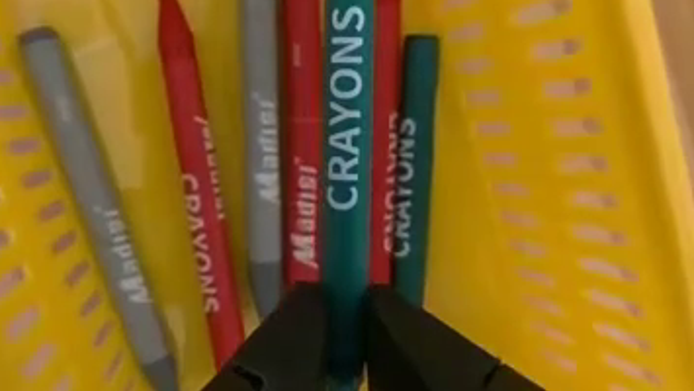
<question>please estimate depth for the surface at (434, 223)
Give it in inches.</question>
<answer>I'd estimate 6.0in.</answer>
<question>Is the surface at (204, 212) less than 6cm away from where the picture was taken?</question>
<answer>No</answer>
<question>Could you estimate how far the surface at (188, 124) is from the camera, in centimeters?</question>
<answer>About 13.1cm.</answer>
